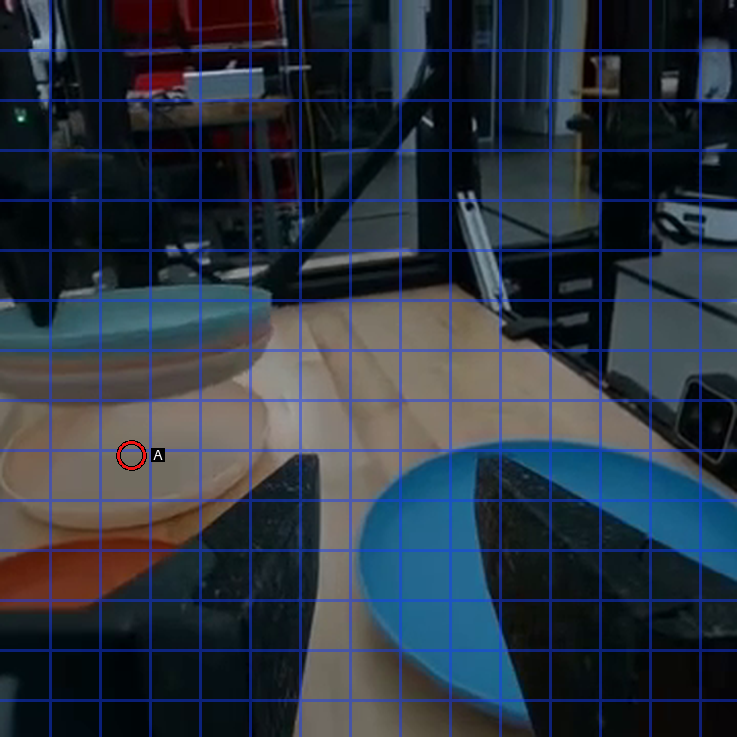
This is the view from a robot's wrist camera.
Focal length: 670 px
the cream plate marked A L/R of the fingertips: left
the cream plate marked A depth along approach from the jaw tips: 33.5 centimetres
